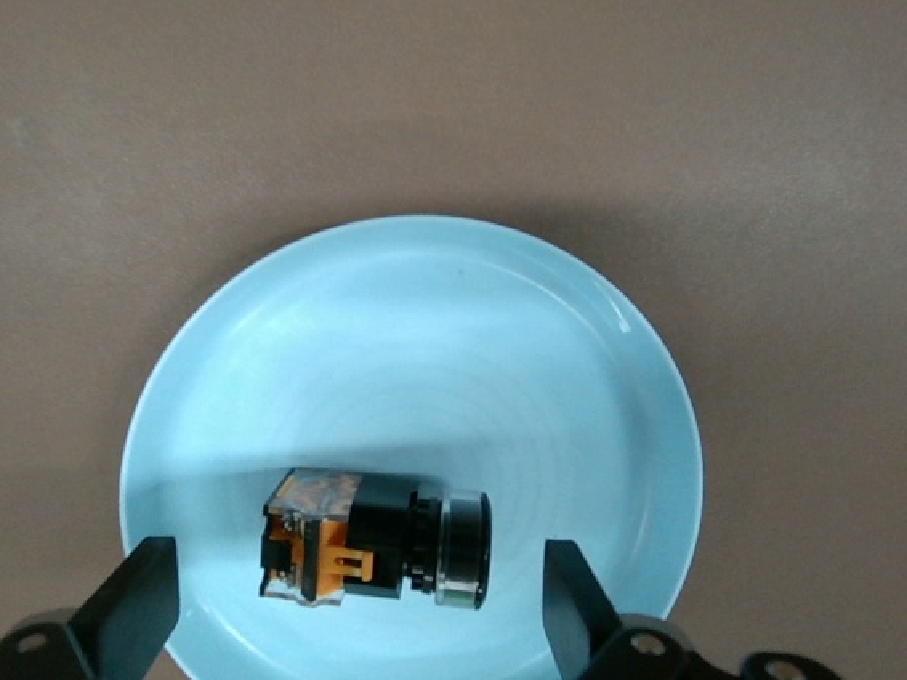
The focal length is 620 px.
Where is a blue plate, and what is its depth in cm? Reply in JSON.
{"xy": [449, 348], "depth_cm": 20.7}
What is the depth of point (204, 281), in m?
0.204
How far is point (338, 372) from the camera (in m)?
0.206
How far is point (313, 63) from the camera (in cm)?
19.5
